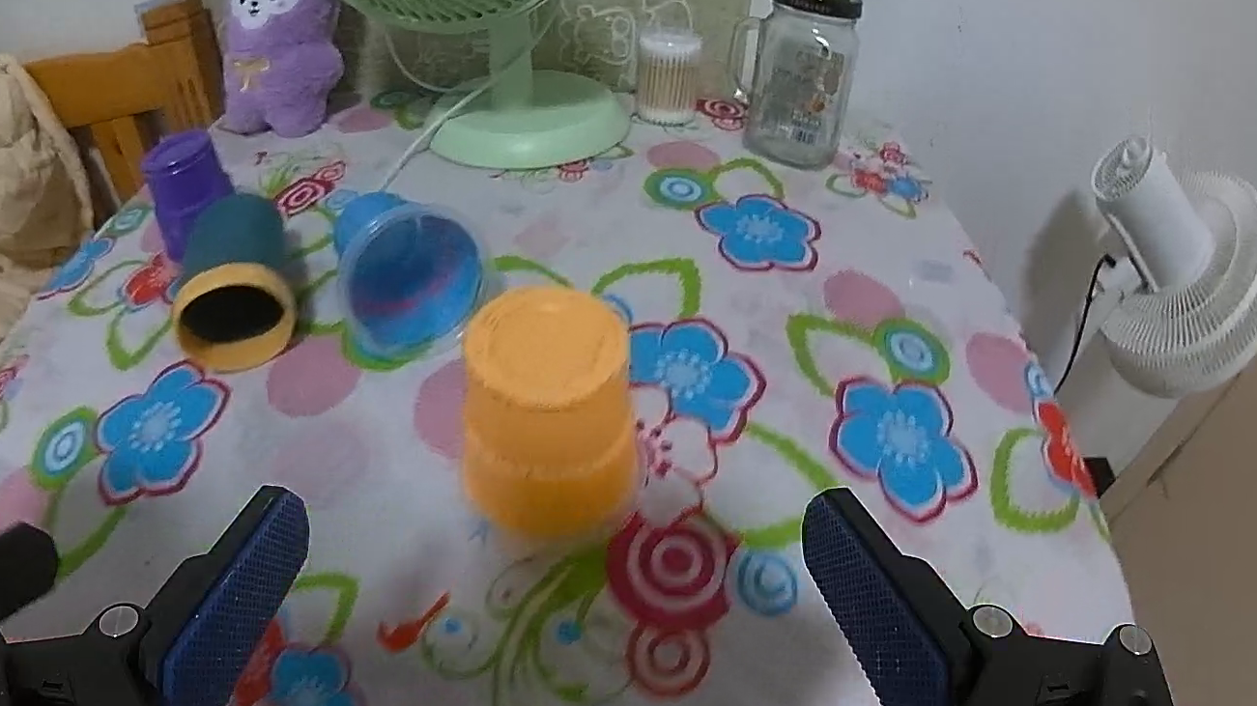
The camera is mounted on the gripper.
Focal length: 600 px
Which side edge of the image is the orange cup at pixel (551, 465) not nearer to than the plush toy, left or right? left
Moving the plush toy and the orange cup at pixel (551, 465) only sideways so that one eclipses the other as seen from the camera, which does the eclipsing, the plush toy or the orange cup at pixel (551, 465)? the orange cup
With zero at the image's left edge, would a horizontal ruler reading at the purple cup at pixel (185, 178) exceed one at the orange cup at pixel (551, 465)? no
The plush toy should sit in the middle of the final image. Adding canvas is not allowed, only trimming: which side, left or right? right
